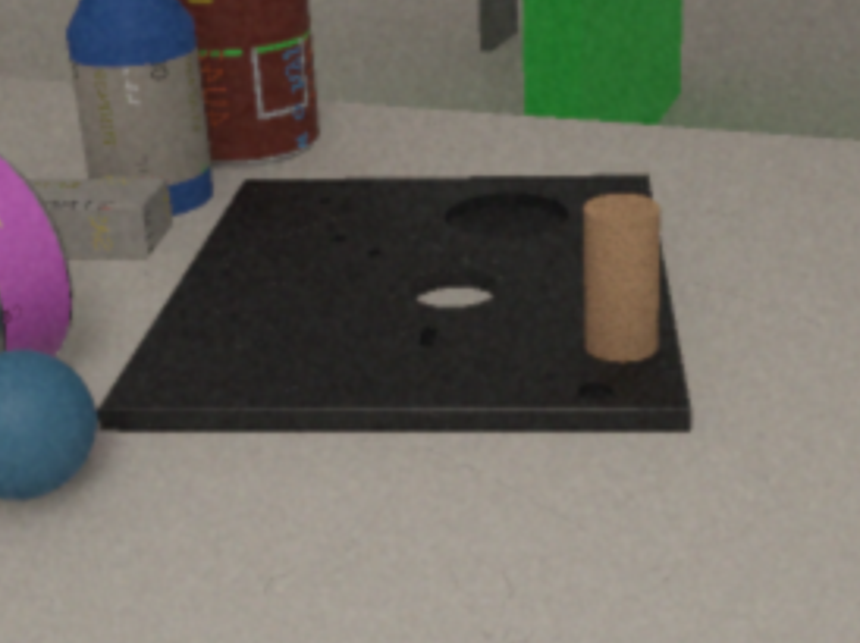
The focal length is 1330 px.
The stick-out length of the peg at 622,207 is 0.05 m.
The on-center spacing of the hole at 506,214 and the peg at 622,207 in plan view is 0.13 m.
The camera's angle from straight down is 64 degrees.
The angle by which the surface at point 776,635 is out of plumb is 90 degrees.
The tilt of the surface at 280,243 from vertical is 90 degrees.
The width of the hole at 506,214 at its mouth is 0.05 m.
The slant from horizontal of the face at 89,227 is 90 degrees.
